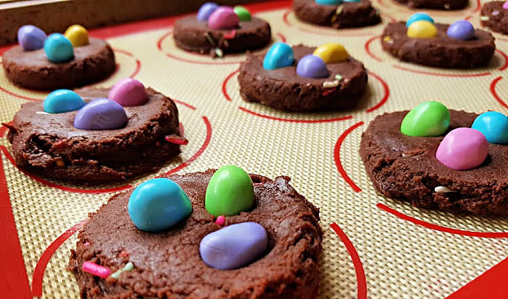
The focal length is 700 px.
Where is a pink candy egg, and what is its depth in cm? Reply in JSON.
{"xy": [462, 149], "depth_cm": 21.4}
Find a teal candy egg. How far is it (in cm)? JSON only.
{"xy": [158, 205], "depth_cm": 18.3}
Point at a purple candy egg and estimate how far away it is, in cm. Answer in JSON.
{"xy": [101, 115], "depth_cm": 23.4}
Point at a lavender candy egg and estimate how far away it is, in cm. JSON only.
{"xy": [234, 245], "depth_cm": 17.4}
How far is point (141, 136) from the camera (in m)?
0.235
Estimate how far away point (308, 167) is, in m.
0.242
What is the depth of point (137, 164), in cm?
23.7
